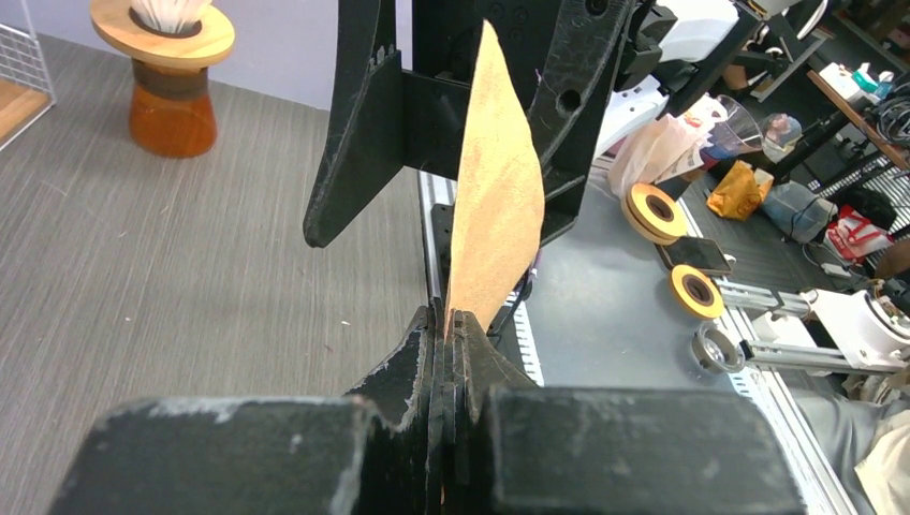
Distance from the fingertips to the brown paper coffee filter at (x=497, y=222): 3 cm.
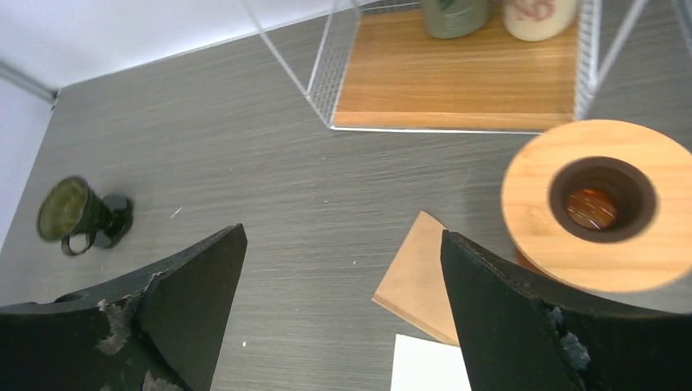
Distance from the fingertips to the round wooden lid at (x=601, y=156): 20 cm.
